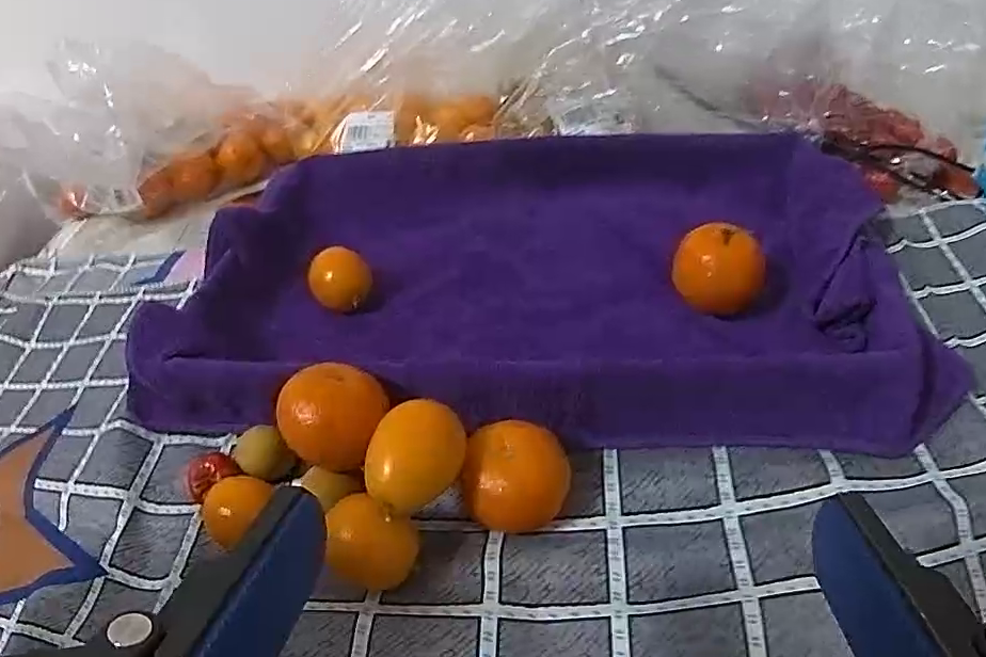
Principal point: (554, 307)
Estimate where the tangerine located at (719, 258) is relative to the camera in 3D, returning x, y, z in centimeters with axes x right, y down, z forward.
6.7, -2.6, 28.8

